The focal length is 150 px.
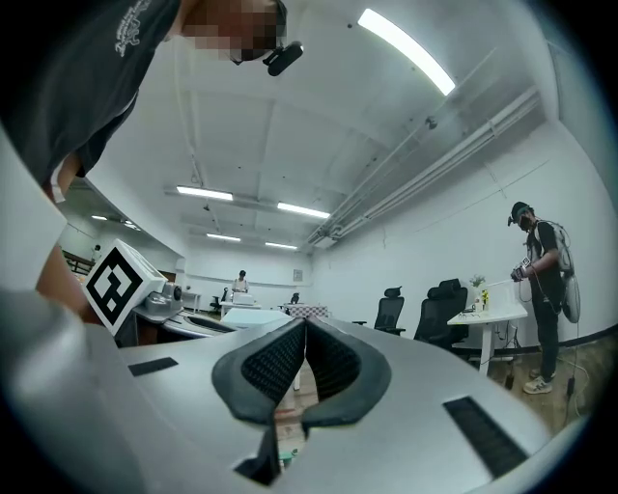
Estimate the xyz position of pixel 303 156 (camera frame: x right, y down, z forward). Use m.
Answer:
(-0.095, -1.831, 2.725)

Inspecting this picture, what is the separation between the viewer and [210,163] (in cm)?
268.6

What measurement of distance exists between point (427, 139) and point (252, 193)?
13.110ft

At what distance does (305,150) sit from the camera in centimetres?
258.5

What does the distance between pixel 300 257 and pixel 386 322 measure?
4782mm

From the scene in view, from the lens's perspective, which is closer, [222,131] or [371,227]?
[222,131]

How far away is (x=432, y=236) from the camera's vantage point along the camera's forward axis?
207.0 centimetres

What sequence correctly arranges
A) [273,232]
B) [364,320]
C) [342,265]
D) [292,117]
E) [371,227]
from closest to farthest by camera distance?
[292,117], [364,320], [371,227], [342,265], [273,232]

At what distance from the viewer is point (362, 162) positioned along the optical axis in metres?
2.782

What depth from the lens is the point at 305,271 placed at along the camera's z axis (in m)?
6.161

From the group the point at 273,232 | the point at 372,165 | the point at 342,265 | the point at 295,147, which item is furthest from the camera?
the point at 273,232

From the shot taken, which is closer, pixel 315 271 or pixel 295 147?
pixel 295 147

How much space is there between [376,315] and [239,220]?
4.928 metres

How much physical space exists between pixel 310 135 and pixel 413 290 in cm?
339.2

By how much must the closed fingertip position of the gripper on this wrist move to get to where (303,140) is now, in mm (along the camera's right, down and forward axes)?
(-80, -2046, 2298)

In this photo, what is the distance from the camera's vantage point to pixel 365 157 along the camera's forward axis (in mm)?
2672

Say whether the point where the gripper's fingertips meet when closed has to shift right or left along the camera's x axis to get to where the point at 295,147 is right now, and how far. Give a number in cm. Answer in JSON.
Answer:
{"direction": "left", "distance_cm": 23.3}

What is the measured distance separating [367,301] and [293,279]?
3.394 meters

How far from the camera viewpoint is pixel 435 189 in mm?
2062

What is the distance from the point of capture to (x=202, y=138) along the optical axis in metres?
2.126

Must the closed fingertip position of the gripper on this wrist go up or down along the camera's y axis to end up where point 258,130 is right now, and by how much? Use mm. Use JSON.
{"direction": "up", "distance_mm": 2159}

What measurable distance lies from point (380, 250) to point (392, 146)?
7.333 ft

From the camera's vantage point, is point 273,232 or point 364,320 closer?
point 364,320

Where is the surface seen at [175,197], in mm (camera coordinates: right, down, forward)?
(-3848, -1409, 3244)

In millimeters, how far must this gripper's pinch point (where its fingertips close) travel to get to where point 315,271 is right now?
6249

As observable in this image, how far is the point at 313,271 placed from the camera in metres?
6.406

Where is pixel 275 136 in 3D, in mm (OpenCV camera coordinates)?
(-607, -2040, 2315)
